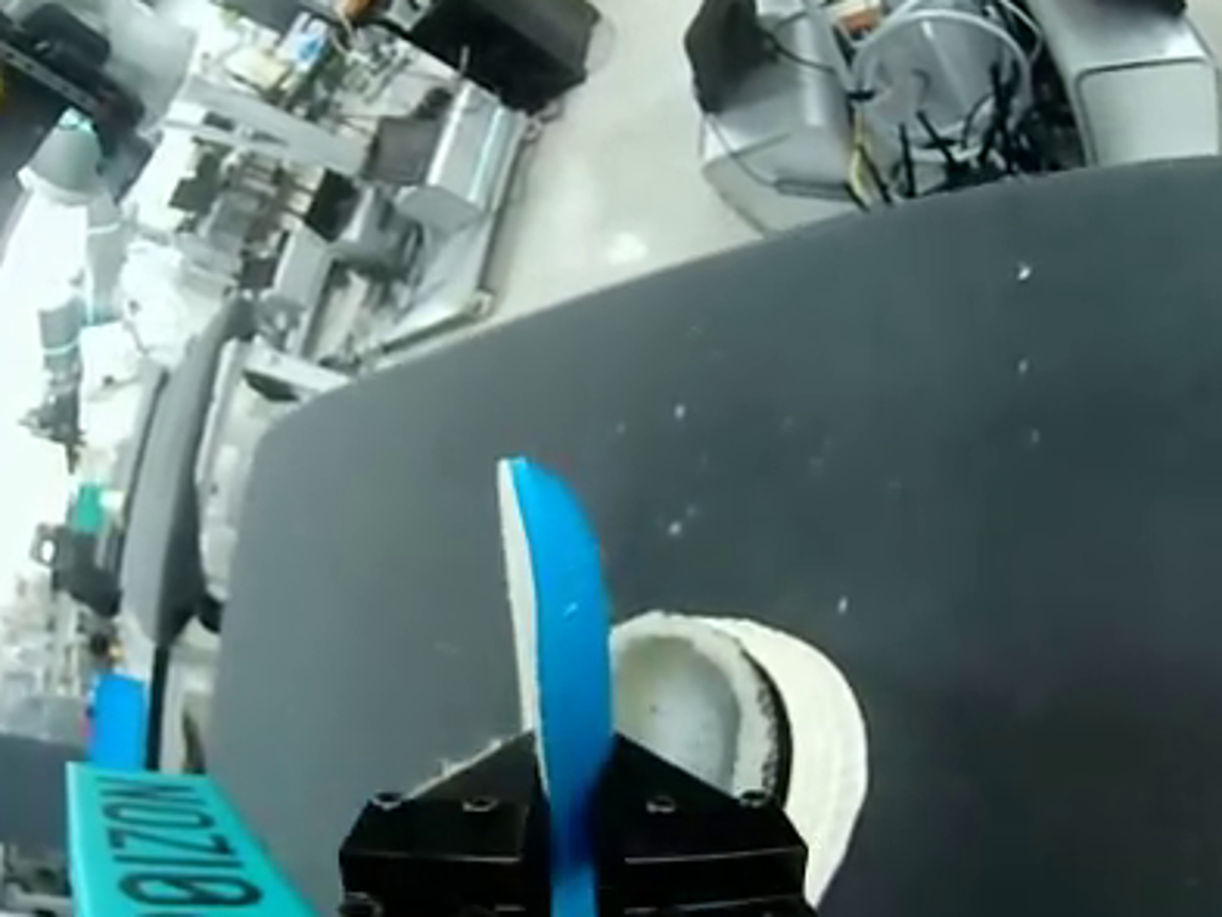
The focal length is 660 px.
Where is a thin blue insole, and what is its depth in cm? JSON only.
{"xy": [551, 645], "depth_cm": 9.7}
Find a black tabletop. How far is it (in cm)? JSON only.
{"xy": [1049, 461], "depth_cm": 13.3}
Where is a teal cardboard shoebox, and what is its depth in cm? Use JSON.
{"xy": [178, 912], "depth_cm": 29.0}
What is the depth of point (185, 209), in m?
2.85
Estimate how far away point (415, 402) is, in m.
0.39
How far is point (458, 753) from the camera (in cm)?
27.6
